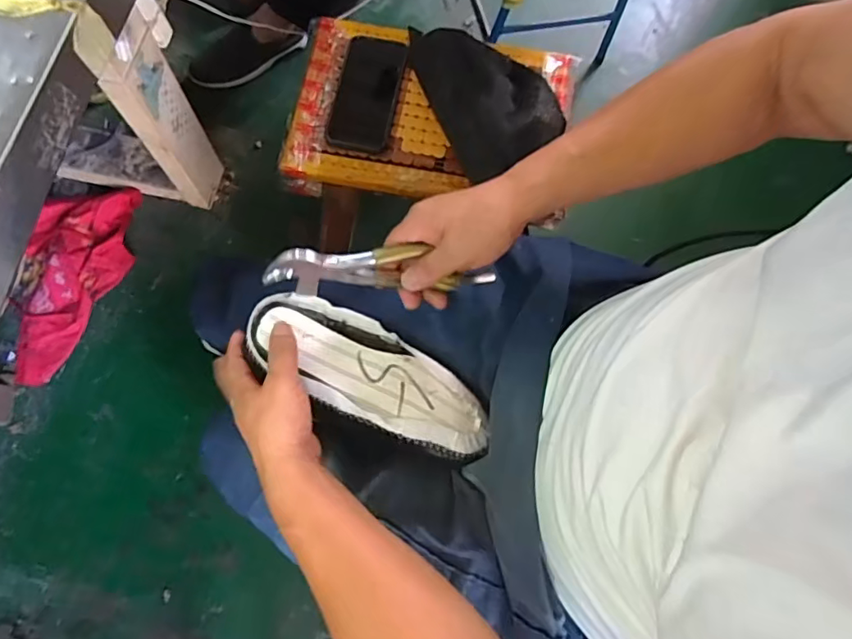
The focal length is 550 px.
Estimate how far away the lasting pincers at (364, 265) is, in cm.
46.1
